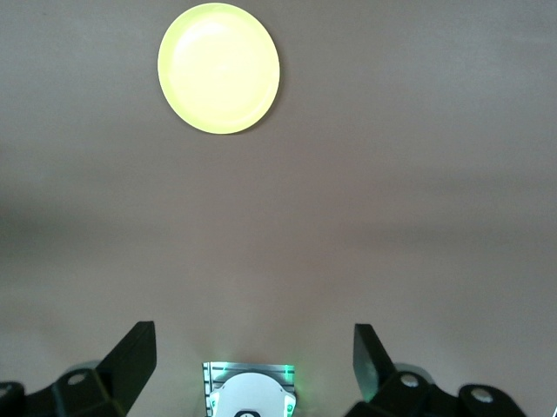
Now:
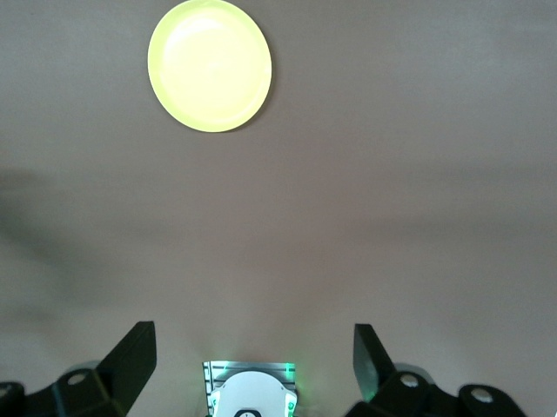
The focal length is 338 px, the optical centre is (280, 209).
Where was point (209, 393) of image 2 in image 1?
[208, 394]
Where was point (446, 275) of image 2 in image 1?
[445, 280]
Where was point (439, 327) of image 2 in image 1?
[437, 330]
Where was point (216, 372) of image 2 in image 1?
[215, 373]
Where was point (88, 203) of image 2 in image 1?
[93, 202]
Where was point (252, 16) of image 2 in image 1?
[262, 21]
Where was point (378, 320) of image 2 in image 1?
[378, 322]
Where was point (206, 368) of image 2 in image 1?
[206, 369]
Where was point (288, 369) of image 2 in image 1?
[287, 371]
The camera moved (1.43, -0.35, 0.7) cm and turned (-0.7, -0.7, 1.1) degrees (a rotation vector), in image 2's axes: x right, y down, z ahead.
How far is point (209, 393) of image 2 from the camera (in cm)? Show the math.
Match in image 1: (208, 394)
Lens distortion: small
Corrected for the turn = (208, 394) rotated by (0.7, 0.7, -1.1) degrees = (216, 390)
Parallax in x = 216 - 209 = 7 px, too small to triangulate
Estimated depth ~ 74.2 cm
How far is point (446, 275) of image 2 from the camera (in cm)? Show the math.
Match in image 1: (445, 280)
Lens distortion: small
Corrected for the turn = (445, 280) rotated by (0.7, 0.7, -1.1) degrees = (451, 273)
Parallax in x = 451 - 446 = 5 px, too small to triangulate
Estimated depth ~ 61.9 cm
